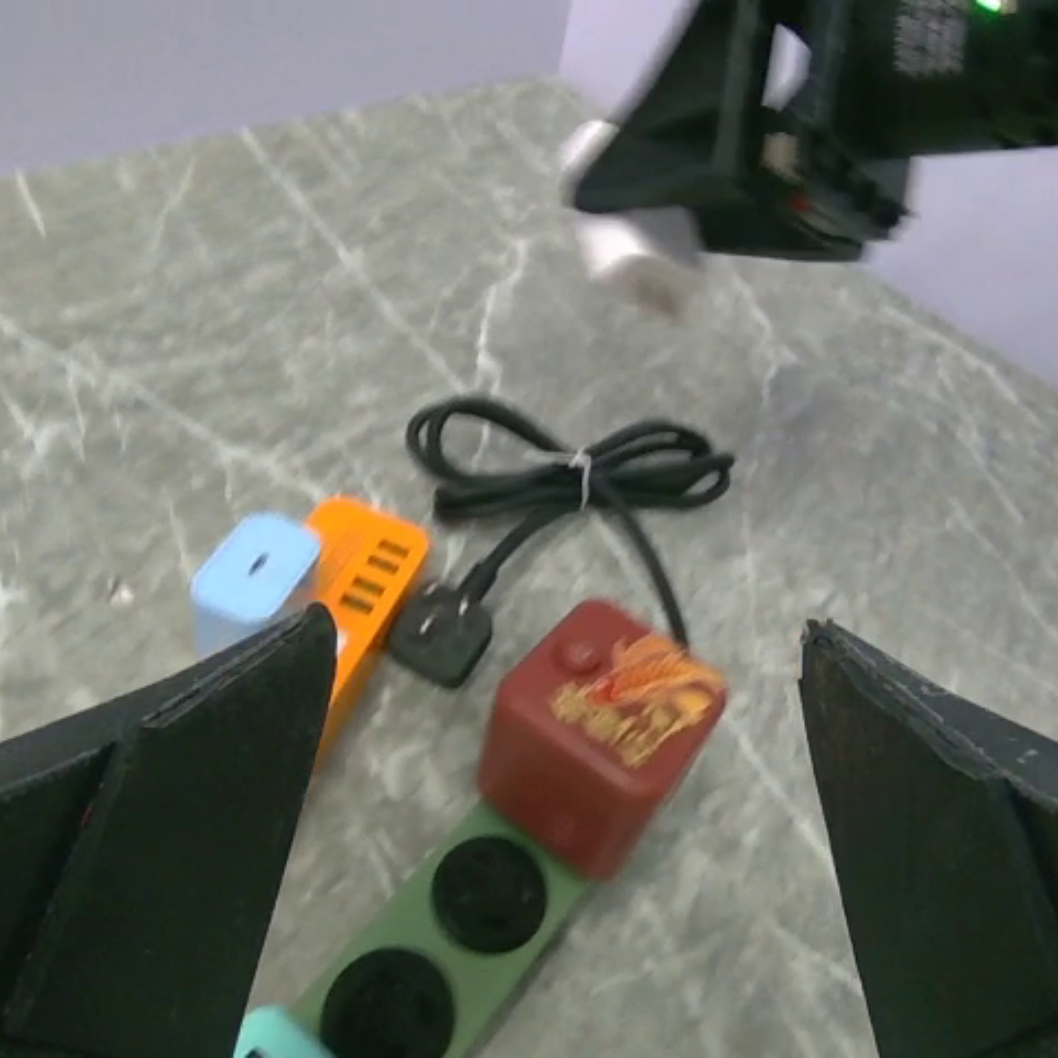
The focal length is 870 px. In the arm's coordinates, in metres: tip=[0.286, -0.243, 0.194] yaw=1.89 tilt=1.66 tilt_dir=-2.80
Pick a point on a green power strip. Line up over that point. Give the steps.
Green power strip: pixel (441, 1008)
Going straight down, the gripper lands at: (443, 946)
Error right in the picture ≈ 0.002 m
Error up in the picture ≈ -0.017 m
Picture right, in the arm's axes = (cos(yaw), sin(yaw)) = (cos(1.89), sin(1.89)) = (-0.314, 0.949)
Picture up, in the arm's axes = (-sin(yaw), cos(yaw)) = (-0.949, -0.314)
Move = error right × picture right + error up × picture up = 0.002 × (-0.314, 0.949) + (-0.017) × (-0.949, -0.314) = (0.016, 0.007) m
Target = tip + move = (0.286, -0.243) + (0.016, 0.007) = (0.302, -0.236) m
Distance to move = √(0.016² + 0.007²) = 0.017 m
Lined up to begin with (within 0.02 m)? 0.017 < 0.02, so yes
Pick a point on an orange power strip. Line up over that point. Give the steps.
Orange power strip: pixel (373, 552)
Going straight down, the gripper lands at: (443, 946)
Error right in the picture ≈ -0.048 m
Error up in the picture ≈ 0.143 m
Picture right, in the arm's axes = (cos(yaw), sin(yaw)) = (cos(1.89), sin(1.89)) = (-0.314, 0.949)
Picture up, in the arm's axes = (-sin(yaw), cos(yaw)) = (-0.949, -0.314)
Move = error right × picture right + error up × picture up = -0.048 × (-0.314, 0.949) + 0.143 × (-0.949, -0.314) = (-0.121, -0.090) m
Target = tip + move = (0.286, -0.243) + (-0.121, -0.090) = (0.165, -0.333) m
Distance to move = √((-0.121)² + (-0.090)²) = 0.151 m
Lined up to begin with (within 0.02 m)? 0.151 ≥ 0.02, so no
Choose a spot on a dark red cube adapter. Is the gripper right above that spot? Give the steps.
Dark red cube adapter: pixel (605, 717)
Going straight down, the gripper lands at: (443, 946)
Error right in the picture ≈ 0.031 m
Error up in the picture ≈ 0.043 m
Picture right, in the arm's axes = (cos(yaw), sin(yaw)) = (cos(1.89), sin(1.89)) = (-0.314, 0.949)
Picture up, in the arm's axes = (-sin(yaw), cos(yaw)) = (-0.949, -0.314)
Move = error right × picture right + error up × picture up = 0.031 × (-0.314, 0.949) + 0.043 × (-0.949, -0.314) = (-0.051, 0.016) m
Target = tip + move = (0.286, -0.243) + (-0.051, 0.016) = (0.235, -0.227) m
Distance to move = √((-0.051)² + 0.016²) = 0.053 m
Lined up (within 0.02 m)? 0.053 ≥ 0.02, so no
